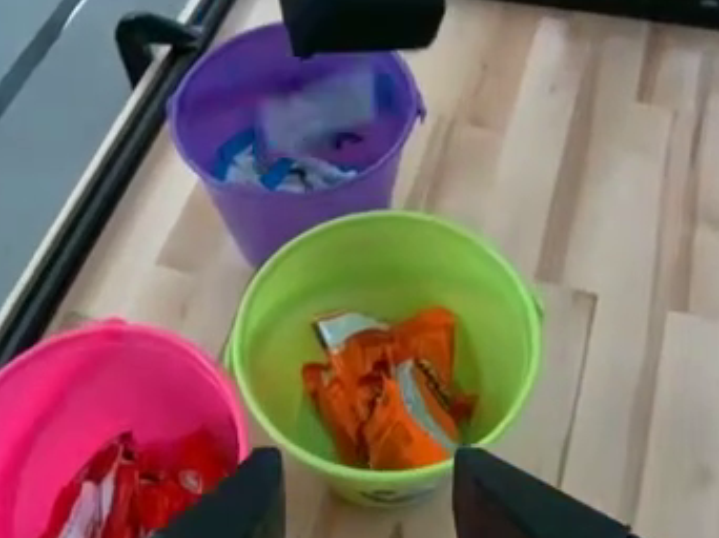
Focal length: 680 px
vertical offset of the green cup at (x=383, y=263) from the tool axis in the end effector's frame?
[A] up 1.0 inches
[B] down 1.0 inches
B

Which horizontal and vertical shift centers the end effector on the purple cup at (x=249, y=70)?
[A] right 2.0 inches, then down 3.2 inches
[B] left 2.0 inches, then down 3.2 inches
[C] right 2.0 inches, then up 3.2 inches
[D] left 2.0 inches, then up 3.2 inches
D

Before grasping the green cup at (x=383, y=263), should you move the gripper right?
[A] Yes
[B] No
A

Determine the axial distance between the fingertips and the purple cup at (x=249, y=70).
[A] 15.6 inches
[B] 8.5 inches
A

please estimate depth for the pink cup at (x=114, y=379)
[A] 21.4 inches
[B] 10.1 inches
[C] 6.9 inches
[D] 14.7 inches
D

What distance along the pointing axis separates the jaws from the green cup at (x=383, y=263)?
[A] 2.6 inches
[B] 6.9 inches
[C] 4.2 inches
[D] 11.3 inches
D

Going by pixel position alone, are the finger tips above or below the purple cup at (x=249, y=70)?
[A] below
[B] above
A

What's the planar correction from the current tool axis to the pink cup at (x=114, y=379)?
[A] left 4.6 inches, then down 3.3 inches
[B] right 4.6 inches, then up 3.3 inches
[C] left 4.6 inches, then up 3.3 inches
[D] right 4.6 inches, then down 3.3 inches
A

